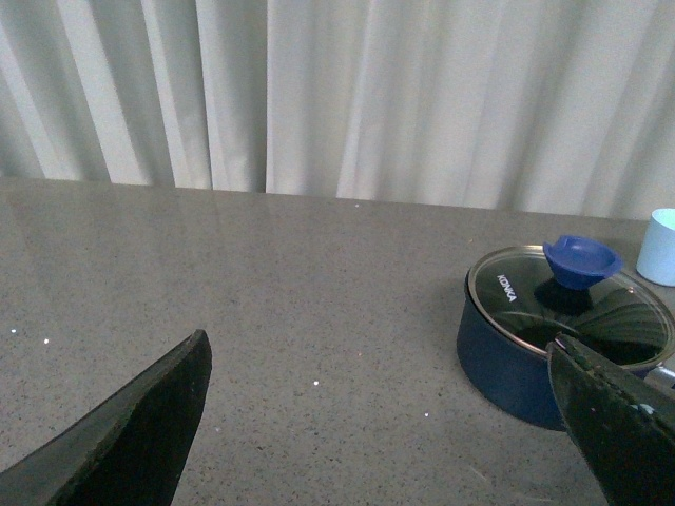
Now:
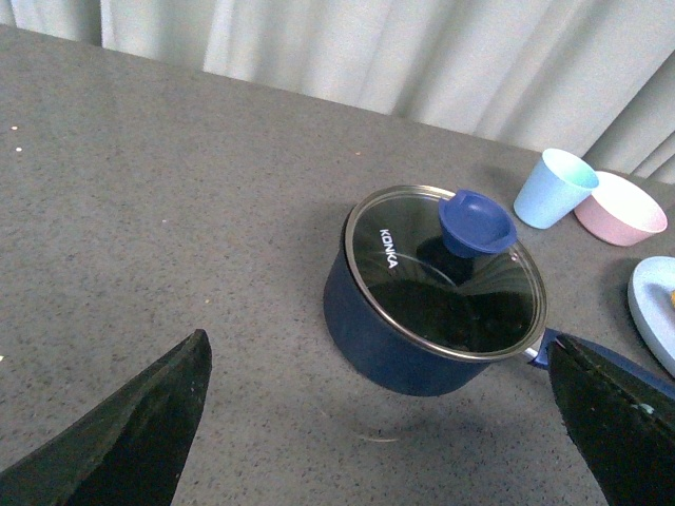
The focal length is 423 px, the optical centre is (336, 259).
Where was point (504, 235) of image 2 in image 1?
[611, 263]
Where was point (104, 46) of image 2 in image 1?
[267, 192]
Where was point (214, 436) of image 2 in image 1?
[378, 454]
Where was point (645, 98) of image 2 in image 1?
out of view
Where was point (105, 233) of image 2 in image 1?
[280, 310]
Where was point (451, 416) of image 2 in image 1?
hidden
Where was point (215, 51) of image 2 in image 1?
[345, 182]
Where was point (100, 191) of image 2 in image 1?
[273, 283]
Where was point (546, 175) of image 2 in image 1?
[661, 231]
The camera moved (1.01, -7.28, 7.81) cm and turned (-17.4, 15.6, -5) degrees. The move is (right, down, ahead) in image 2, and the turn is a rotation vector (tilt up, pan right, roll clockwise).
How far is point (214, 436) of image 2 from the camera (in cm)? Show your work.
In image 1: (378, 454)
Lens distortion: small
With the camera's turn undone = (378, 454) rotated by (17.4, -15.6, 5) degrees = (252, 312)
Parallax in y = 312 - 436 = -124 px
Pixels from centre = 312 - 259 = 53 px
Depth = (focal length × move down - pixels from centre × move ahead) / parallax = (423 × (-7.28) - 53 × 7.81) / (-124) = (-3079.44 - 413.93) / (-124) = -3493.37 / (-124) = 28.2 cm
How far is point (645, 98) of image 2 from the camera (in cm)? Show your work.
In image 1: out of view, so can't triangulate
Estimated depth ≈ 64.9 cm
